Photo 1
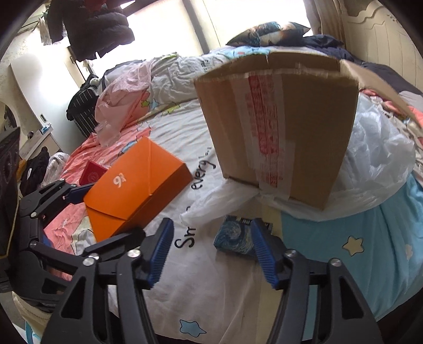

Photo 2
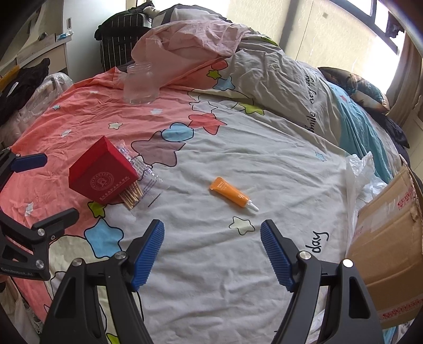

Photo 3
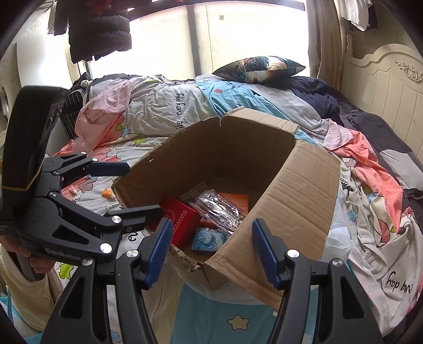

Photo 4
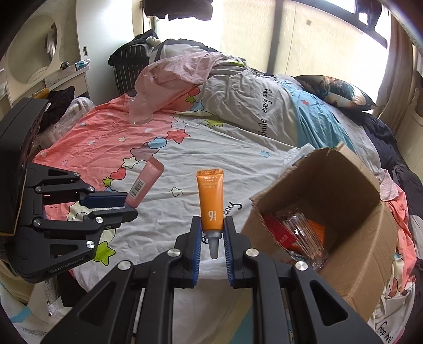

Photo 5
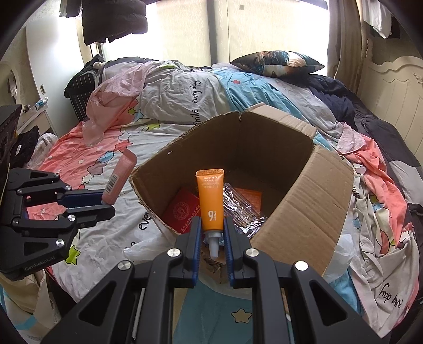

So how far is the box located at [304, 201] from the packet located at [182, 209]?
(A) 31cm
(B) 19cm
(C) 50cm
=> B
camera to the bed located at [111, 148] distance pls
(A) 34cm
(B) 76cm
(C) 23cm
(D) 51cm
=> D
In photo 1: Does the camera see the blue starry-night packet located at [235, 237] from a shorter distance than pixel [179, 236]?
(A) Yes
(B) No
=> A
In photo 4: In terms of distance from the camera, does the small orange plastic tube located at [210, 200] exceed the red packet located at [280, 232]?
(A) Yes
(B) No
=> B
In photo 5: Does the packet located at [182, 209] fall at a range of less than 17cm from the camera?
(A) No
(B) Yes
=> A
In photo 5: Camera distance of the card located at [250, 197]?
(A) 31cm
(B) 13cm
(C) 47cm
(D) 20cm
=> A
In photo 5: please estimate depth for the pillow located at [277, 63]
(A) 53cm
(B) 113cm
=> A
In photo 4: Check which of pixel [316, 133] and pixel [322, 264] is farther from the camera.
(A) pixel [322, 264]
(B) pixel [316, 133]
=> B
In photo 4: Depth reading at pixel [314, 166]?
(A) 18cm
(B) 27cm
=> B
